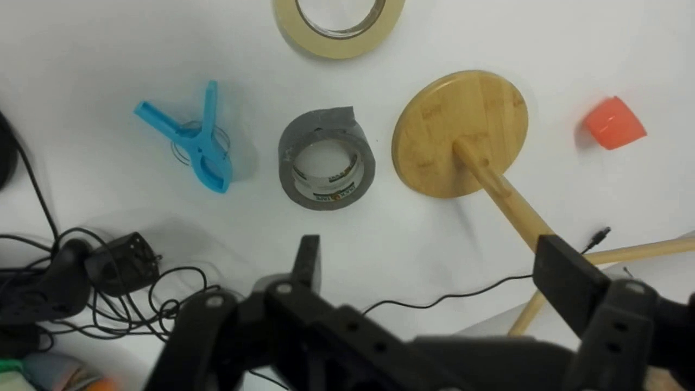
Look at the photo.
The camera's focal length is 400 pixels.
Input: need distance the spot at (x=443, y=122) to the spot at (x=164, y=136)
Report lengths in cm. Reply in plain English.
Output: The estimated distance from the spot at (x=164, y=136) to the spot at (x=443, y=122) is 30.5 cm.
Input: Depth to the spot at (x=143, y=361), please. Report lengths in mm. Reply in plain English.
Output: In this image, the depth of the spot at (x=143, y=361) is roughly 628 mm.
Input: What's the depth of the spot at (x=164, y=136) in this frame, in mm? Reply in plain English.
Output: The estimated depth of the spot at (x=164, y=136) from the camera is 421 mm.
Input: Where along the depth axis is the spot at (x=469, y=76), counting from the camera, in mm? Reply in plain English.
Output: The spot at (x=469, y=76) sits 427 mm from the camera.
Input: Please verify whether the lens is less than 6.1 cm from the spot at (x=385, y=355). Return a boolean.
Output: False
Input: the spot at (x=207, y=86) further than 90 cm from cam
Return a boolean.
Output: False
